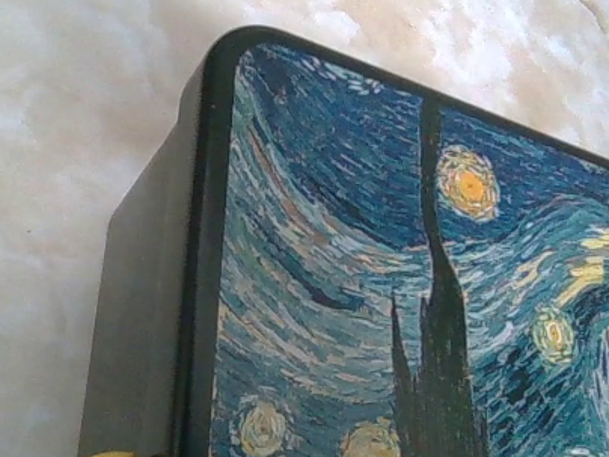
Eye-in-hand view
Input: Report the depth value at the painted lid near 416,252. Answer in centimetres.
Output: It's roughly 11.4cm from the lens.
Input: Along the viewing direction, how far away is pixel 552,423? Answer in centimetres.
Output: Pixel 552,423 sits about 11.7cm away.
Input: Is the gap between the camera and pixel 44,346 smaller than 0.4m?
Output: yep
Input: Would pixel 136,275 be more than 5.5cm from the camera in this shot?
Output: yep
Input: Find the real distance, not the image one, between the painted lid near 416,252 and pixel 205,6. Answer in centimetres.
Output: 14.6cm or so.
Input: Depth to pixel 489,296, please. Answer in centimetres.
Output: Somewhere near 12.0cm.
